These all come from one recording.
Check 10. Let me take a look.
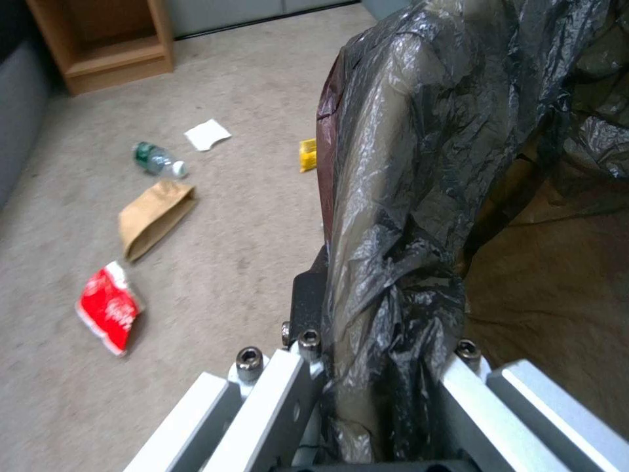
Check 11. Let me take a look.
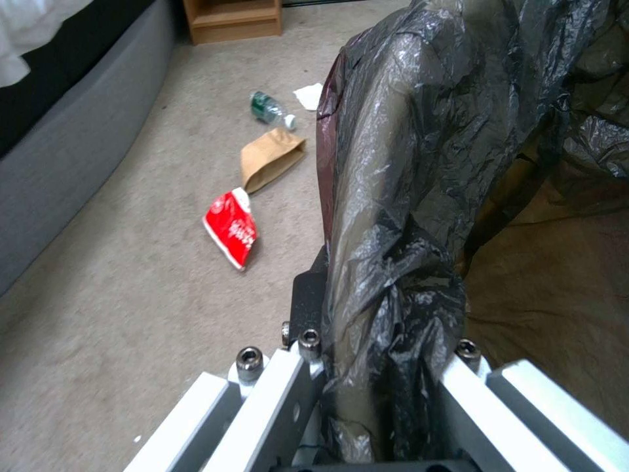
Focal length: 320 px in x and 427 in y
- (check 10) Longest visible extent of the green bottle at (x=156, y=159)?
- 16.3 cm
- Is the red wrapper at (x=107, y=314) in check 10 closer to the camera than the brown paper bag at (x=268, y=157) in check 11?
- yes
